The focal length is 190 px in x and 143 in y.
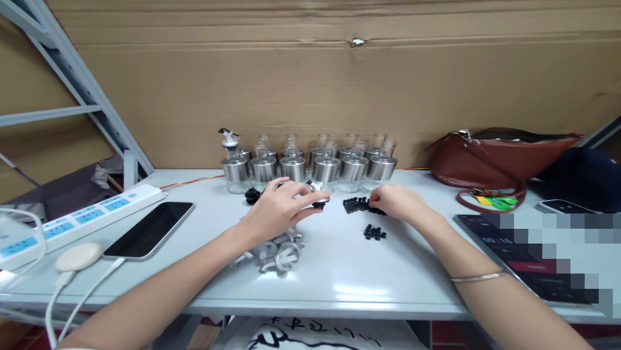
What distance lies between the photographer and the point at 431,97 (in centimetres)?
41.7

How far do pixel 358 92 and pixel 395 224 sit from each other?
36.2 cm

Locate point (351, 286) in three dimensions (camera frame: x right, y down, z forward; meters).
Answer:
(0.051, 0.191, 0.250)

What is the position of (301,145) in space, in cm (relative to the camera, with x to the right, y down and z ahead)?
(-2.6, -10.1, 48.5)

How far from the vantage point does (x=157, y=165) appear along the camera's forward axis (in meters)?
0.505

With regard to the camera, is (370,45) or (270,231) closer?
(270,231)

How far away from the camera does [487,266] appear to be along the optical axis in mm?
231

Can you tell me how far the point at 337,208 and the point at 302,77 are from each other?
0.365 m

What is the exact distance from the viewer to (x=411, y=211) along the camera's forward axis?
28.3 cm

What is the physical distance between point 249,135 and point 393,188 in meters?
0.360

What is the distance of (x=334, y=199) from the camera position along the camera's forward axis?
419mm

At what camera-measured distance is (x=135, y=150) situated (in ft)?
1.476

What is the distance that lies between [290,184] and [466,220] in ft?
1.114

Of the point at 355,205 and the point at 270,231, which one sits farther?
the point at 355,205

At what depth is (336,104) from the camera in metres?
0.431

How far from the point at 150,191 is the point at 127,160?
0.611 feet

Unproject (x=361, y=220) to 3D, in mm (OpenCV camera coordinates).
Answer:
(94, 112, 363)

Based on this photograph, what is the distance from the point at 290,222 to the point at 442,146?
1.419 ft

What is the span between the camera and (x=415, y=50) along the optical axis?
35.9 centimetres

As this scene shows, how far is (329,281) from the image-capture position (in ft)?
0.833
